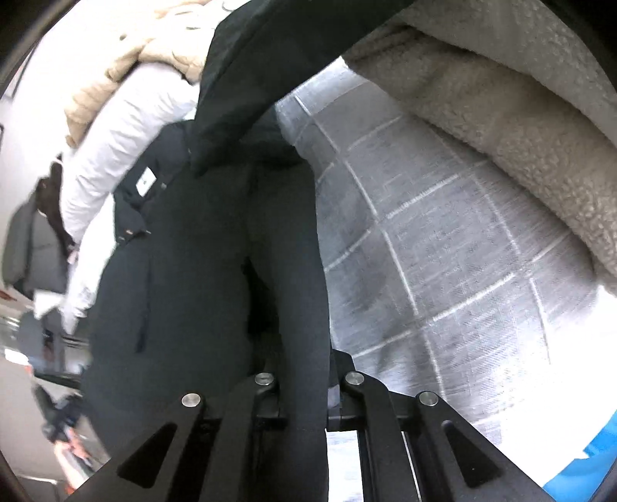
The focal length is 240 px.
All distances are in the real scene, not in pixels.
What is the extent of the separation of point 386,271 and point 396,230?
0.026m

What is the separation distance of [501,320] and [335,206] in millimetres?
136

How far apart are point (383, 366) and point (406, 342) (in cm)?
2.3

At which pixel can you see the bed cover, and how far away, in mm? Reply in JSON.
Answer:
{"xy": [444, 270], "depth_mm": 117}

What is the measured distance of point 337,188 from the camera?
171 mm

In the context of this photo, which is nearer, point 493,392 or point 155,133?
point 493,392

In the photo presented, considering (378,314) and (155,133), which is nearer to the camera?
(378,314)

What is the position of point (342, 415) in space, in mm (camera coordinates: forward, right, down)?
(72, 12, 52)

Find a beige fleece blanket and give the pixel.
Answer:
(501, 128)

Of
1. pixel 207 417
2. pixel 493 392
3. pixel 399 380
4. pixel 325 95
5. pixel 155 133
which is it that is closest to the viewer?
pixel 207 417

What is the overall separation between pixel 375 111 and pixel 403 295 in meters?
0.137

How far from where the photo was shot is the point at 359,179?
0.159m

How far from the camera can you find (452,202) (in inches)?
4.65

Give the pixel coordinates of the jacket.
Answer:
(193,270)

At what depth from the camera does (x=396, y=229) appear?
0.139 m

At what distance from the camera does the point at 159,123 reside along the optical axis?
1.174 feet

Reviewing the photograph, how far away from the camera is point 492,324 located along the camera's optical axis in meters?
0.097

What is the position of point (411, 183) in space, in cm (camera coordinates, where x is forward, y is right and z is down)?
(13.3, 6.4, -5.3)

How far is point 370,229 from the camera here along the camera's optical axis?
0.153 metres

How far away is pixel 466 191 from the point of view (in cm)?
11.3
